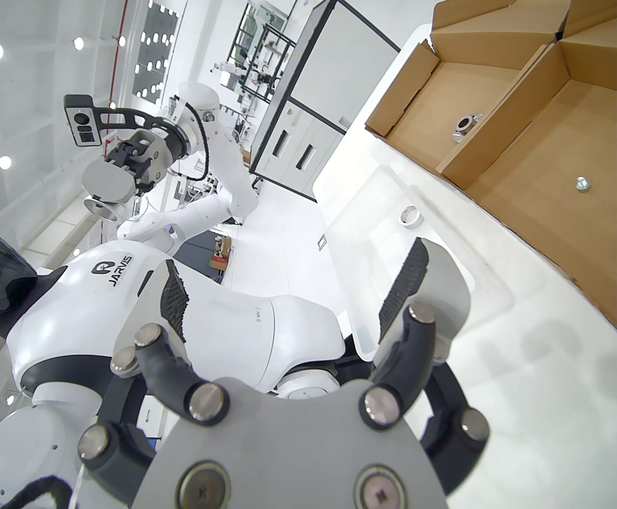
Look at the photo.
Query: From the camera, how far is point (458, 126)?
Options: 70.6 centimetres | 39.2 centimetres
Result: 39.2 centimetres
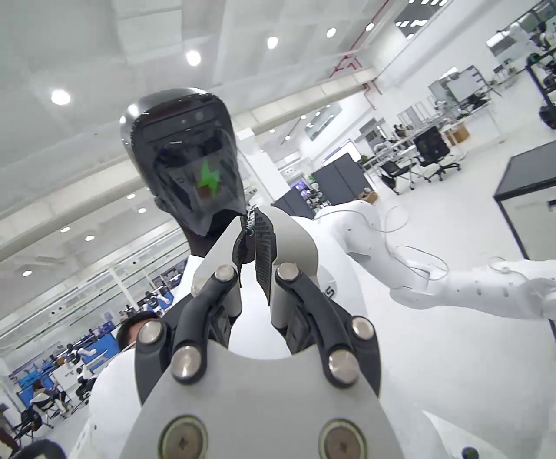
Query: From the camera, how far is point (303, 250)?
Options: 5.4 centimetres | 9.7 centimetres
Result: 9.7 centimetres
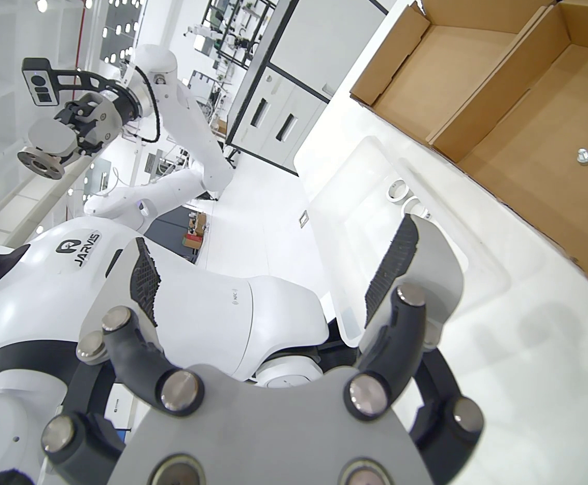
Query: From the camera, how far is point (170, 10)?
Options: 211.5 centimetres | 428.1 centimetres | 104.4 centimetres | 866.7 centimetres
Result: 428.1 centimetres
